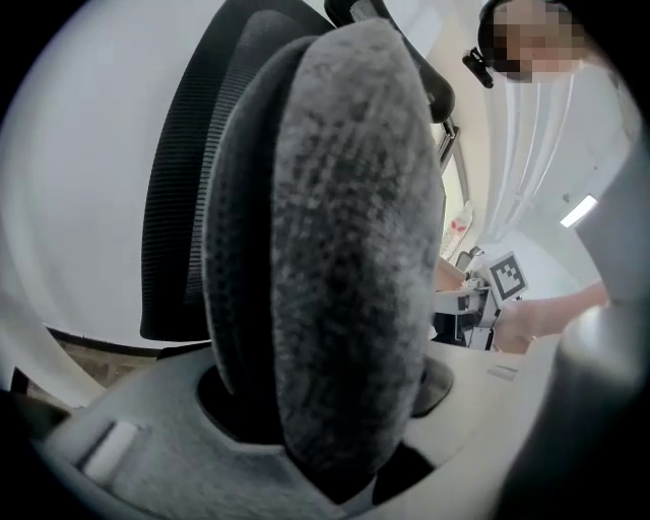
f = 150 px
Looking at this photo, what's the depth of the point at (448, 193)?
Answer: 133.1 centimeters
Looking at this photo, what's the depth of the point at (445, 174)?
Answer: 112.1 centimeters
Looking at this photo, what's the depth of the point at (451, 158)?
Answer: 106.4 centimeters
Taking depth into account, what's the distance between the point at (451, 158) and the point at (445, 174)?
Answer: 18.3 centimeters
